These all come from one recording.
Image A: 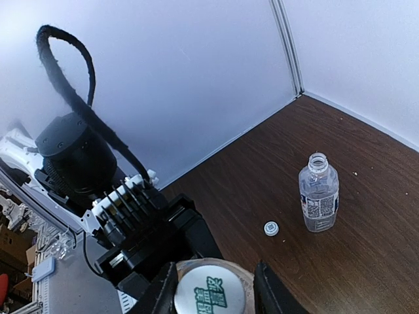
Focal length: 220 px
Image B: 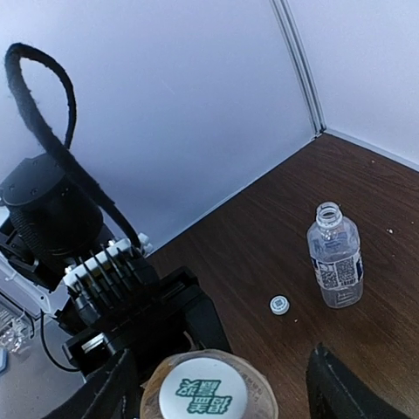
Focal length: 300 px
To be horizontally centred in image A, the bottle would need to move left.
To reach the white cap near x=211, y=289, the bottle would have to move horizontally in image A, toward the left.
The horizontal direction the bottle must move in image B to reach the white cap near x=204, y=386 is left.
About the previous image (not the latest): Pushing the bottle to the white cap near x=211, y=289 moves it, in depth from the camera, closer
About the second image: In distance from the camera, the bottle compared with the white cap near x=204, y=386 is farther.
